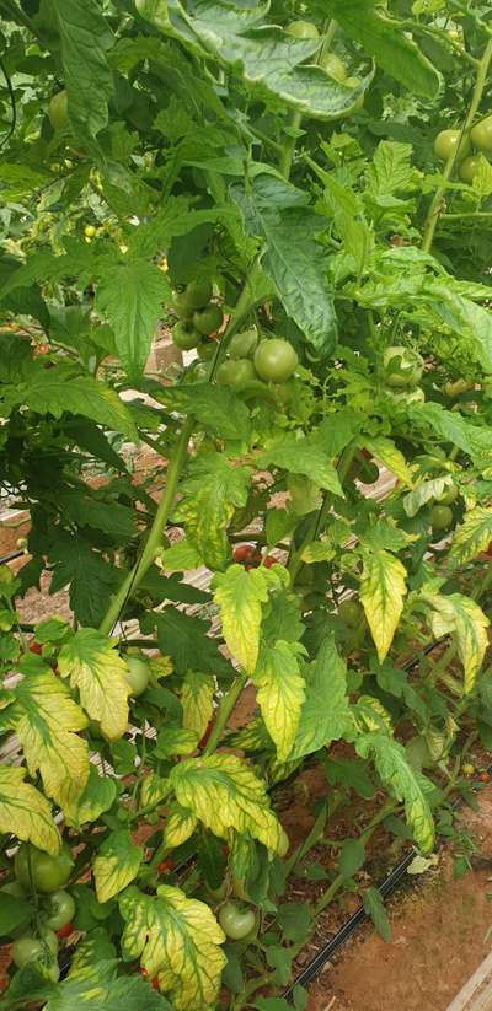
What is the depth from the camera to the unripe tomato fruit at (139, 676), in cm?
108.4
